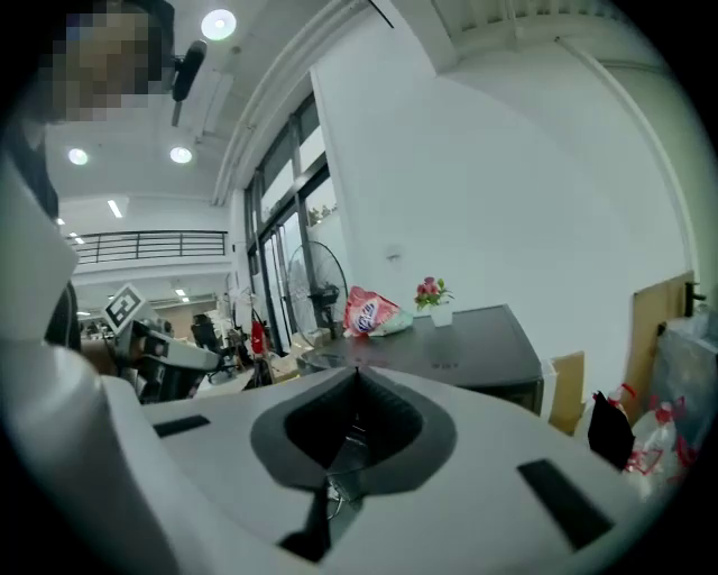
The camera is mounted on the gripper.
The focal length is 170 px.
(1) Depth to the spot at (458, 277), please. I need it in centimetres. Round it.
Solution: Roughly 85cm from the viewpoint.
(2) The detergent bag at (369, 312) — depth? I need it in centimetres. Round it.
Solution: Around 59cm.
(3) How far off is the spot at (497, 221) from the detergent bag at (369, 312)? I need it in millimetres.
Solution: roughly 793mm
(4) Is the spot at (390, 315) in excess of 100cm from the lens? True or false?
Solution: false
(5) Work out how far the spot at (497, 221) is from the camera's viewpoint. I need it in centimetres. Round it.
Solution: 69cm from the camera.
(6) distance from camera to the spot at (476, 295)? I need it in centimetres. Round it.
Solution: It's roughly 79cm from the lens.
